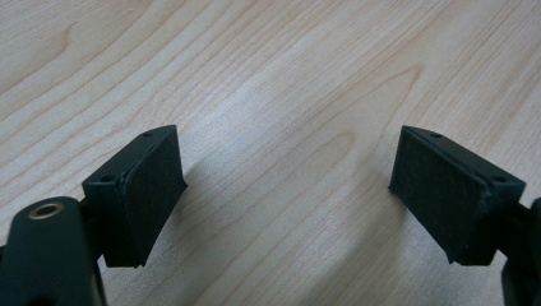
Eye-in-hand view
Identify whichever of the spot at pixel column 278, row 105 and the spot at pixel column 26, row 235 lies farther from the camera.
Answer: the spot at pixel column 278, row 105
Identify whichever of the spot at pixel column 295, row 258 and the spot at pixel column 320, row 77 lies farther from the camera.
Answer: the spot at pixel column 320, row 77
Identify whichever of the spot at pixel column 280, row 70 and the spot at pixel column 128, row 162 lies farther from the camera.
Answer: the spot at pixel column 280, row 70
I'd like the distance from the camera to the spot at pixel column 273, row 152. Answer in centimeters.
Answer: 11.1 cm
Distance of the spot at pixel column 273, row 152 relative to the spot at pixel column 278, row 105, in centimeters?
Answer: 2.2 cm
